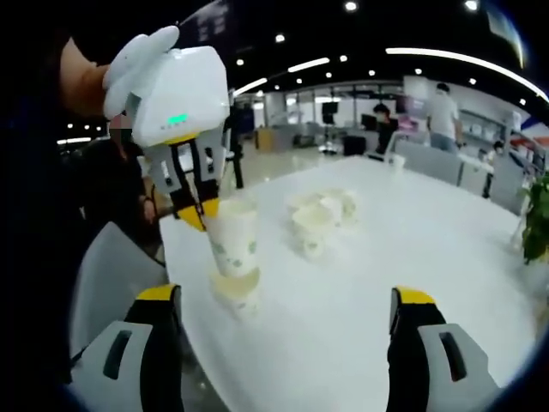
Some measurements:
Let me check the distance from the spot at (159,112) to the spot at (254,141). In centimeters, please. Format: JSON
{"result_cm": 562.1}
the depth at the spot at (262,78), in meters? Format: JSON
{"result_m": 4.666}
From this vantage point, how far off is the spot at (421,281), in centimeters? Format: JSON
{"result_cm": 25.0}
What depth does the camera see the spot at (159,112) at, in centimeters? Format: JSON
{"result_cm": 6.9}
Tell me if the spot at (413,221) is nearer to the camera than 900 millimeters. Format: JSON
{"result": true}
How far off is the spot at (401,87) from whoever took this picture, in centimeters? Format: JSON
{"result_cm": 324.9}
